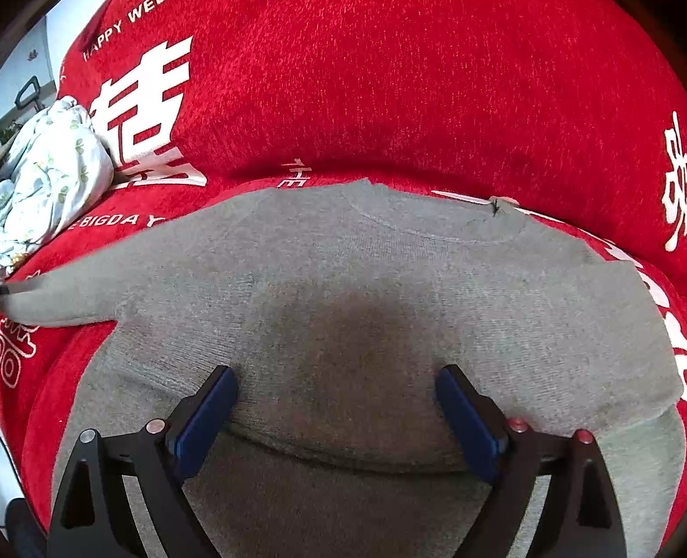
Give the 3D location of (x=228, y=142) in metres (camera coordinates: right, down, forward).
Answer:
(-0.140, -0.172, 0.286)

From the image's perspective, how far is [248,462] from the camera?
0.09 meters

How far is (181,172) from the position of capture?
1.240 ft

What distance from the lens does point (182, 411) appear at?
2.76 inches

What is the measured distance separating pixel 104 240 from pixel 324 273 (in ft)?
1.06

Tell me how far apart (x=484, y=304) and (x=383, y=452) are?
104 millimetres

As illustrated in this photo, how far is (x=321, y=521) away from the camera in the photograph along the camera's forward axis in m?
0.07

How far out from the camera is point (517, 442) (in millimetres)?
56

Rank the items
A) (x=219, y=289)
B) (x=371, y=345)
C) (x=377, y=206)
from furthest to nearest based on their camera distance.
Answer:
(x=377, y=206) → (x=219, y=289) → (x=371, y=345)

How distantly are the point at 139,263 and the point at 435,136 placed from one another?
0.29 meters

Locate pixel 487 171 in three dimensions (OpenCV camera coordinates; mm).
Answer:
(147, -113, 236)

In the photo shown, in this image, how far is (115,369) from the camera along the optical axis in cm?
10.8

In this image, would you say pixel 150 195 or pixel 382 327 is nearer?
pixel 382 327

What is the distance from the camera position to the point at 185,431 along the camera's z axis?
0.06m

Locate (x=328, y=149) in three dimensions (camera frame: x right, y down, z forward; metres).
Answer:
(-0.015, -0.141, 0.270)

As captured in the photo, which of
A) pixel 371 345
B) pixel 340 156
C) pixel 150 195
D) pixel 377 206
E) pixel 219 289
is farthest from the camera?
pixel 150 195

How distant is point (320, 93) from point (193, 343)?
0.807 feet

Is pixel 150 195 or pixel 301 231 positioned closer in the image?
pixel 301 231

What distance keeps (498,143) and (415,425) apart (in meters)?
0.25

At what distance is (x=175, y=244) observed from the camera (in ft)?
0.65

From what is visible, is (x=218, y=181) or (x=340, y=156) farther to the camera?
(x=218, y=181)

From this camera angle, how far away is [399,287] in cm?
15.7

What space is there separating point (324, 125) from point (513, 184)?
20.6 cm
